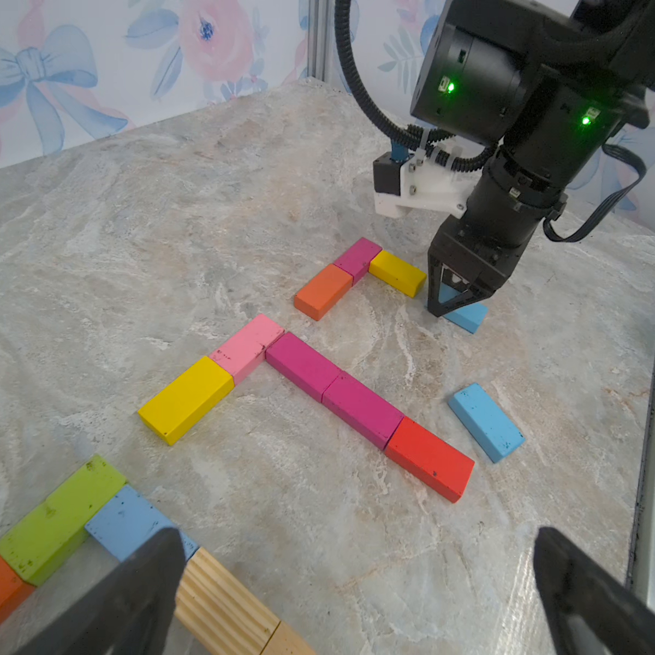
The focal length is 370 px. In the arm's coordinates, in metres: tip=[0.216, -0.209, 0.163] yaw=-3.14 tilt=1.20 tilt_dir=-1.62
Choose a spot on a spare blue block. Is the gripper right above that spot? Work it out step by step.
Spare blue block: at (486, 421)
Spot straight below the gripper: (326, 617)
Gap right in the picture ~ 0.119 m
Gap up in the picture ~ 0.118 m
Picture right, in the arm's axes = (cos(yaw), sin(yaw)) = (cos(-3.14), sin(-3.14)) = (-1.000, -0.002)
Picture up, in the arm's axes = (-sin(yaw), cos(yaw)) = (0.002, -1.000)
Move = gap right * picture right + gap up * picture up = 0.119 * (-1.000, -0.002) + 0.118 * (0.002, -1.000) = (-0.119, -0.118) m
Goal = tip + move = (0.216, -0.209) + (-0.119, -0.118) = (0.097, -0.327) m
Length of the move = sqrt((-0.119)**2 + (-0.118)**2) = 0.168 m
Lined up (within 0.02 m)? 0.168 >= 0.02, so no
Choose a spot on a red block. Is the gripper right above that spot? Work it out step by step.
Red block: at (431, 459)
Spot straight below the gripper: (326, 617)
Gap right in the picture ~ 0.069 m
Gap up in the picture ~ 0.085 m
Picture right, in the arm's axes = (cos(yaw), sin(yaw)) = (cos(-3.14), sin(-3.14)) = (-1.000, -0.002)
Picture up, in the arm's axes = (-sin(yaw), cos(yaw)) = (0.002, -1.000)
Move = gap right * picture right + gap up * picture up = 0.069 * (-1.000, -0.002) + 0.085 * (0.002, -1.000) = (-0.069, -0.085) m
Goal = tip + move = (0.216, -0.209) + (-0.069, -0.085) = (0.147, -0.294) m
Length of the move = sqrt((-0.069)**2 + (-0.085)**2) = 0.109 m
Lined up (within 0.02 m)? 0.109 >= 0.02, so no
